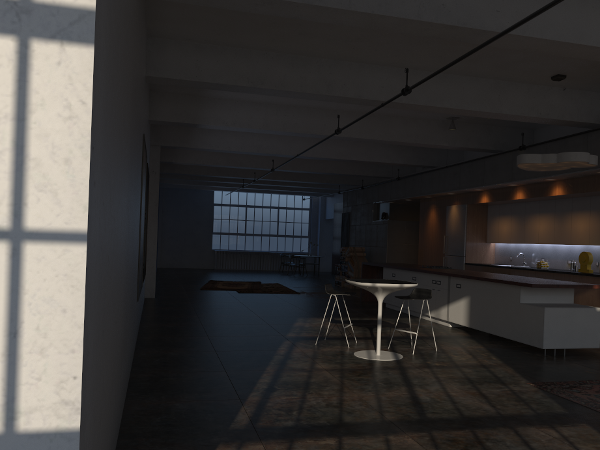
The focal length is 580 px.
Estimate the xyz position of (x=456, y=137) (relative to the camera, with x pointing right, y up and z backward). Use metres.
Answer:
(3.19, 1.78, -11.77)

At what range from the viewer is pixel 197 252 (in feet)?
86.2

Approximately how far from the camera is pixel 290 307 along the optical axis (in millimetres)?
12303

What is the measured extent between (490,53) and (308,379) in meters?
4.84

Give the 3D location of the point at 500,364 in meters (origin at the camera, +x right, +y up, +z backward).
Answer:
(2.46, -1.71, -6.97)

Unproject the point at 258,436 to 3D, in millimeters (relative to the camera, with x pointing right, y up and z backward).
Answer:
(-299, -1525, -4118)

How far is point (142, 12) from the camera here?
18.6 ft

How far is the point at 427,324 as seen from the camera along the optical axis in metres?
10.3

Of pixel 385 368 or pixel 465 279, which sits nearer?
pixel 385 368

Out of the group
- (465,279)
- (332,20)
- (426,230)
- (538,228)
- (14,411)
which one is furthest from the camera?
(426,230)

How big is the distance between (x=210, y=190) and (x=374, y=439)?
2168cm

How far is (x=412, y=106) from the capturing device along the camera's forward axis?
8.54 m

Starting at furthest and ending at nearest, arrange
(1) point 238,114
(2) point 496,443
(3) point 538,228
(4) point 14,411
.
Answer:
(3) point 538,228 > (1) point 238,114 > (2) point 496,443 > (4) point 14,411

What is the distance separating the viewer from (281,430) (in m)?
4.26

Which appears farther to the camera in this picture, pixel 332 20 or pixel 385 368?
pixel 385 368

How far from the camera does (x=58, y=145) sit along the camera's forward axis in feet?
5.98

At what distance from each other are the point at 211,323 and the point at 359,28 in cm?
520

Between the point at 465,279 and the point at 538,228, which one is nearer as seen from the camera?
the point at 465,279

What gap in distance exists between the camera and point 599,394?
562 cm

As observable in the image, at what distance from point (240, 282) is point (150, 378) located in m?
12.5

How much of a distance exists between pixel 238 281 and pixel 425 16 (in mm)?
14442

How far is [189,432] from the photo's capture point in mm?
4175

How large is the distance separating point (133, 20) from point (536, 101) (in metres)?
6.77
